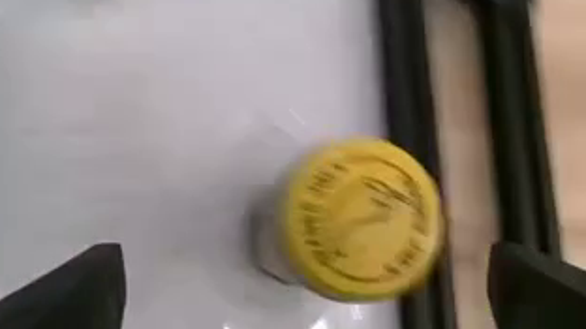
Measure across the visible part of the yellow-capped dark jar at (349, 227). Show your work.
Actual span ≈ 4.6 cm
Opposite edges: (349, 140), (349, 301)
Apparent span = 301 − 140 = 161 px
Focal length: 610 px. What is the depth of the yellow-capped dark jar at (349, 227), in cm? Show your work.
Distance = focal length × actual span / apparent span = 610 × 4.6 / 161 = 17.4 cm
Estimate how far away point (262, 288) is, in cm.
27.5
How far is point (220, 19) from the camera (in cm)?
29.0
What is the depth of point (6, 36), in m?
0.27
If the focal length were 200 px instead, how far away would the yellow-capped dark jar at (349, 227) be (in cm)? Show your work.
Distance = focal length × actual span / apparent span = 200 × 4.6 / 161 = 5.7 cm
